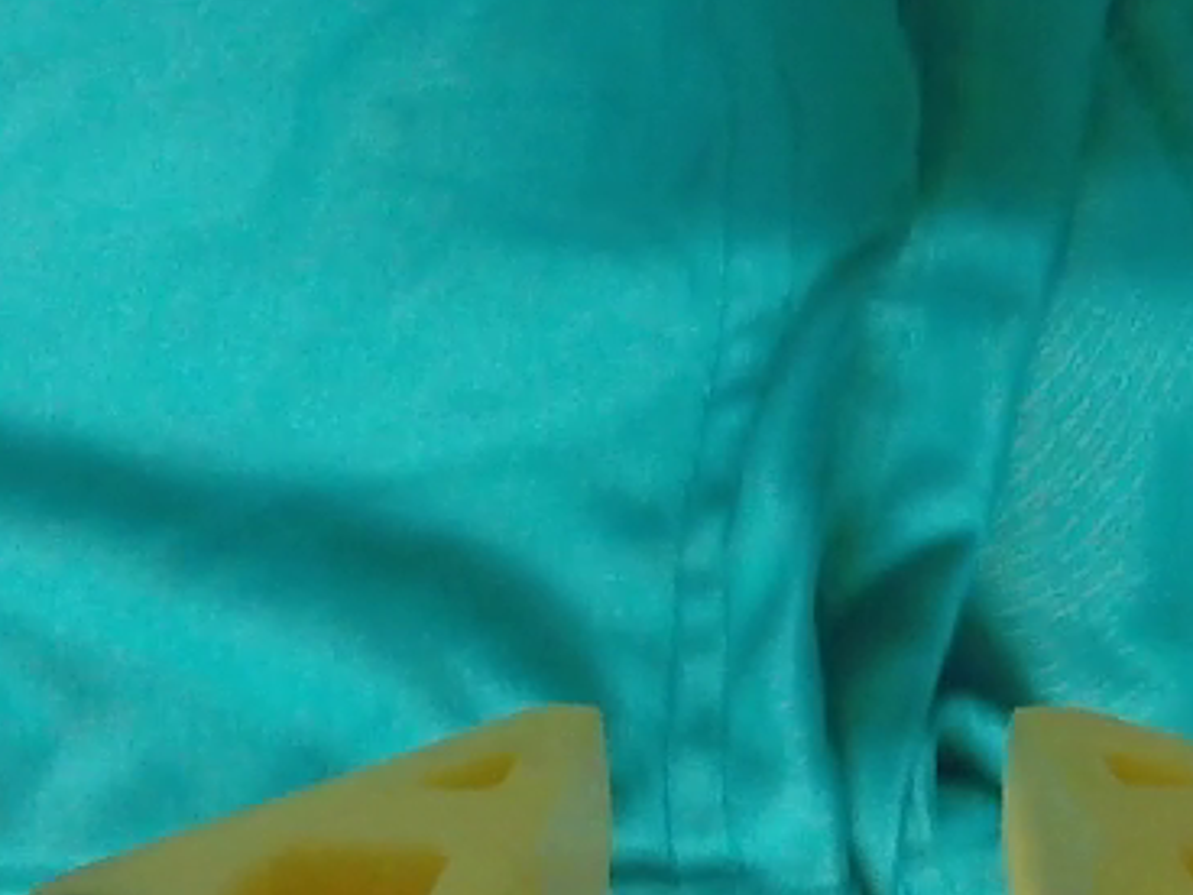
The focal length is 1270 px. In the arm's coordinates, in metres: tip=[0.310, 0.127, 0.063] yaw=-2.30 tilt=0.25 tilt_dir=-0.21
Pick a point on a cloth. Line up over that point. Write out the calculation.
Cloth: at (698, 205)
Spot straight below the gripper: (857, 516)
Error right in the picture ≈ -0.017 m
Error up in the picture ≈ 0.033 m
Picture right, in the arm's axes = (cos(yaw), sin(yaw)) = (cos(-2.30), sin(-2.30)) = (-0.666, -0.746)
Picture up, in the arm's axes = (-sin(yaw), cos(yaw)) = (0.746, -0.666)
Move = error right · picture right + error up · picture up = -0.017 · (-0.666, -0.746) + 0.033 · (0.746, -0.666) = (0.036, -0.009) m
Goal = tip + move = (0.310, 0.127) + (0.036, -0.009) = (0.346, 0.118) m
Length of the move = √(0.036² + (-0.009)²) = 0.037 m
Lined up already (within 0.02 m)? 0.037 ≥ 0.02, so no
